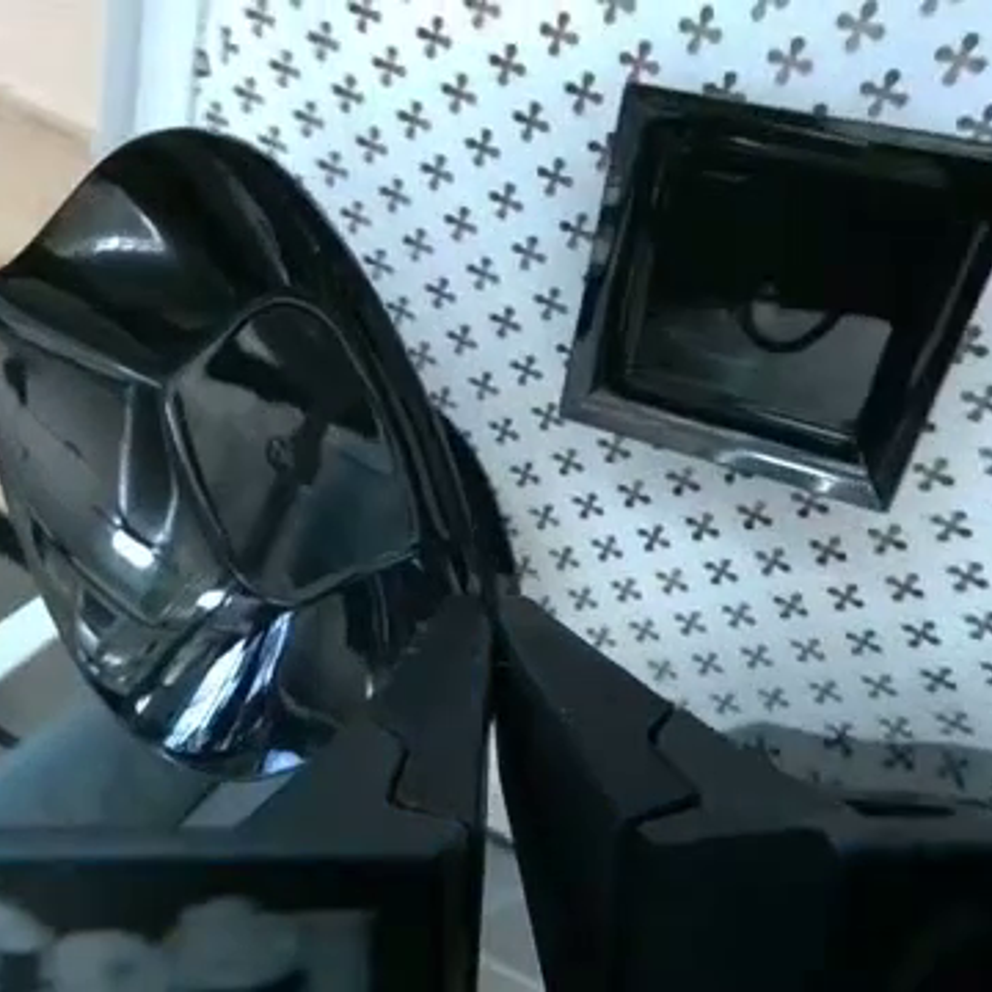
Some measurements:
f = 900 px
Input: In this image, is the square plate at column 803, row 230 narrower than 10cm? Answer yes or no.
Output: yes
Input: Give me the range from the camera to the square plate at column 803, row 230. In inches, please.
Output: 6.0in
